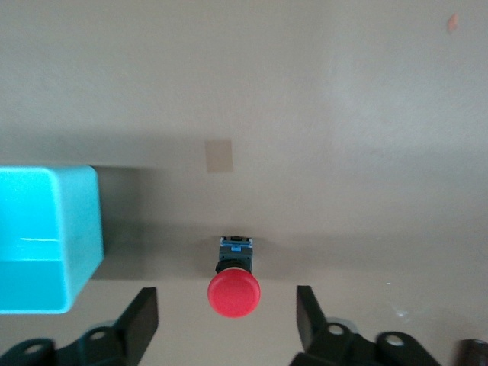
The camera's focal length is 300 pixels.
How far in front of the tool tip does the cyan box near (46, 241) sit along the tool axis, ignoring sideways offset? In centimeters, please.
11.1
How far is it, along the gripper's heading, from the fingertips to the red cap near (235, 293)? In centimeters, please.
4.3
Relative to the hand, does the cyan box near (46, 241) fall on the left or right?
left
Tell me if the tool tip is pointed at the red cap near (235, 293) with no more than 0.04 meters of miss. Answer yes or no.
yes
